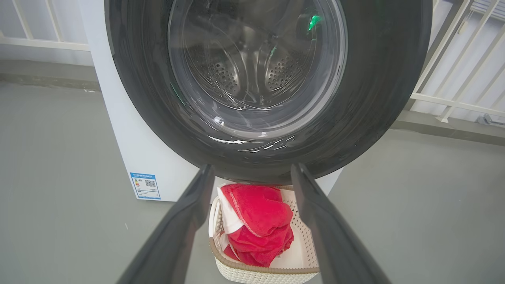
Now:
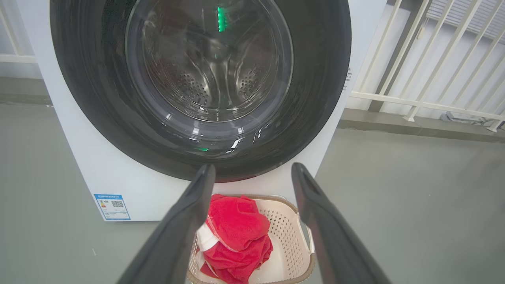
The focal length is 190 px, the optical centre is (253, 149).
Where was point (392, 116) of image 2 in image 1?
[424, 115]
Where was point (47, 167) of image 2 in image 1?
[86, 146]
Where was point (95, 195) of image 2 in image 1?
[131, 174]
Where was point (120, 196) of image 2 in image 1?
[153, 176]
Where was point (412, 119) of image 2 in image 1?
[445, 120]
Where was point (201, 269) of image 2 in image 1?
[224, 251]
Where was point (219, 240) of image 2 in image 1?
[244, 224]
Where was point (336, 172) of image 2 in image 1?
[360, 170]
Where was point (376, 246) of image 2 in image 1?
[399, 247]
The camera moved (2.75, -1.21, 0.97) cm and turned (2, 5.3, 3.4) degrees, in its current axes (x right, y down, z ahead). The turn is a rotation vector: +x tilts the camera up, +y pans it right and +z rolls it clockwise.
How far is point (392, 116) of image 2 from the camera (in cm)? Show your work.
In image 1: (424, 115)
Lens distortion: too large to triangulate
Depth: about 150.1 cm
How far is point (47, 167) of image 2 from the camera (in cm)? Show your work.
In image 1: (86, 146)
Lens distortion: too large to triangulate
Depth: about 60.0 cm
